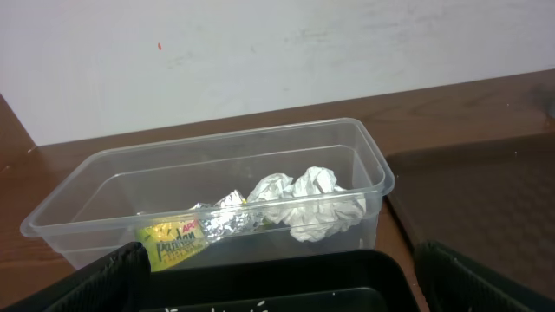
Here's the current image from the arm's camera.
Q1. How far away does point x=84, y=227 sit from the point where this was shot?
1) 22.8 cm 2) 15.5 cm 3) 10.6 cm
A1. 1

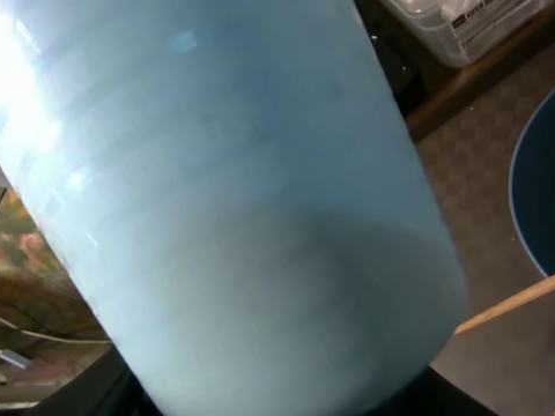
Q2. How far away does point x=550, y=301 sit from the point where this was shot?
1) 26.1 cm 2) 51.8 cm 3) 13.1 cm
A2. 1

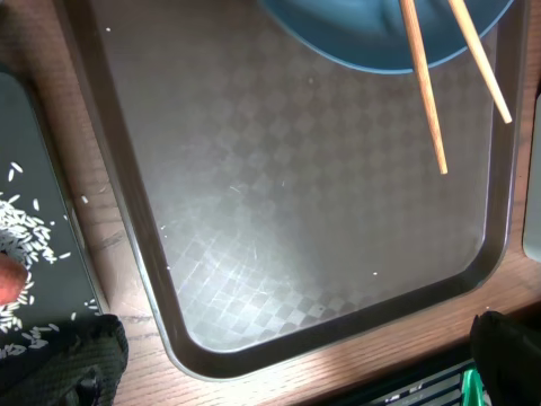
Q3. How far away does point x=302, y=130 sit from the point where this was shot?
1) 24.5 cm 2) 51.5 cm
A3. 1

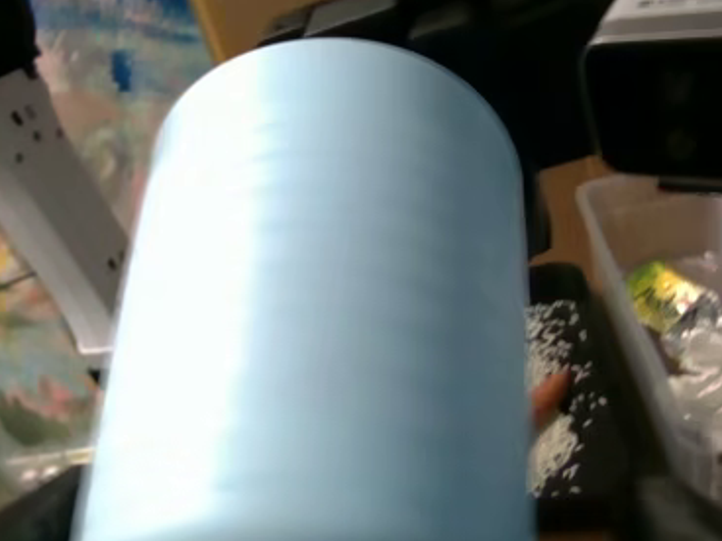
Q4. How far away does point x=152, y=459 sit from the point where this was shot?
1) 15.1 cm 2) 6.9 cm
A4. 2

